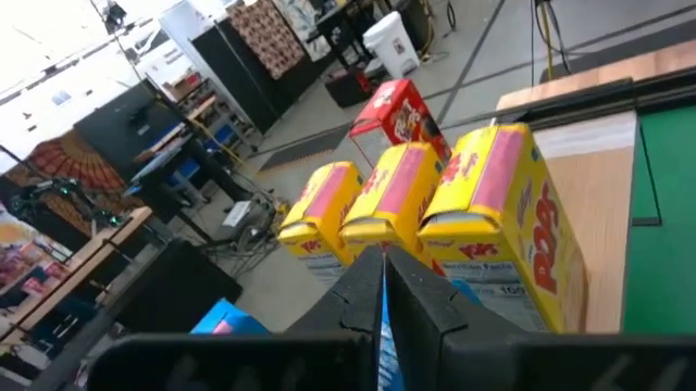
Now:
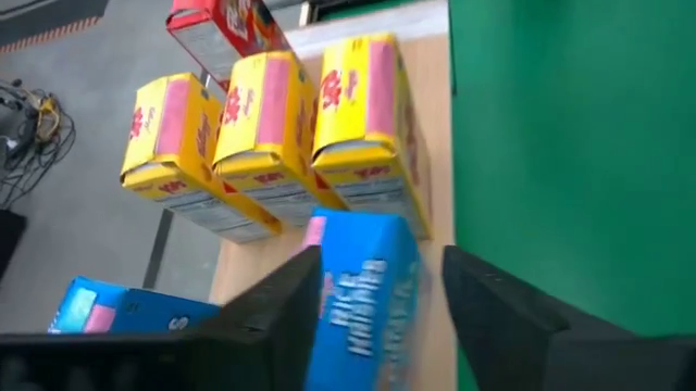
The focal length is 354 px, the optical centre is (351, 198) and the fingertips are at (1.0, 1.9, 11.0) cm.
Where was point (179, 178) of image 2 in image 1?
[316, 238]
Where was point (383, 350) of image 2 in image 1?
out of view
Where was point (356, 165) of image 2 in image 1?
[459, 239]
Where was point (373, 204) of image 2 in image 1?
[487, 296]
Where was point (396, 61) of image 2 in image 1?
[528, 149]
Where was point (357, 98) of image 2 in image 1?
[471, 175]
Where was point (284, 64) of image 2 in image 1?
[420, 153]
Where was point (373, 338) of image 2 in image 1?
out of view
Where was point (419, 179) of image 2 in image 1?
[552, 284]
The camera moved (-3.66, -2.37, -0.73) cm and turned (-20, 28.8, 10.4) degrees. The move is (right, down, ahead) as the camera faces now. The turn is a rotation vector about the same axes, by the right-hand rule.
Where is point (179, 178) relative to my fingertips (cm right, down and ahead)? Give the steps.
Match in image 1: (316, 238)
Lens distortion: small
Corrected for the turn = (316, 238) rotated by (20, -28.8, -10.4) degrees = (102, 132)
Parallax in x = 102 − 179 = -77 px
Pixels from centre = 102 − 351 = -249 px
Depth = (focal length × move right − pixels from centre × move ahead) / parallax = (354 × (-3.66) − (-249) × (-0.73)) / (-77) = (-1295.64 − 181.77) / (-77) = -1477.41 / (-77) = 19.2 cm
Right of the camera = (x − centre x) × depth / focal length = (179 − 351) × 19.2 / 354 = -9.3 cm
Down from the camera = (y − centre y) × depth / focal length = (178 − 198) × 19.2 / 354 = -1.1 cm
From the fingertips = (right, down, depth) − fingertips = (-9.3, -1.1, 19.2) − (1.0, 1.9, 11.0) = (-10.3, -3.0, 8.2) cm
Between the fingers? no
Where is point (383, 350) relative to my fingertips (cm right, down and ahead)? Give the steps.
Match in image 1: out of view, so can't triangulate
Depth by eye ≈ 12.6 cm
Right of the camera = (x − centre x) × depth / focal length = (383 − 351) × 12.6 / 354 = 1.1 cm
Down from the camera = (y − centre y) × depth / focal length = (350 − 198) × 12.6 / 354 = 5.4 cm
From the fingertips = (right, down, depth) − fingertips = (1.1, 5.4, 12.6) − (1.0, 1.9, 11.0) = (0.1, 3.5, 1.6) cm
Between the fingers? no
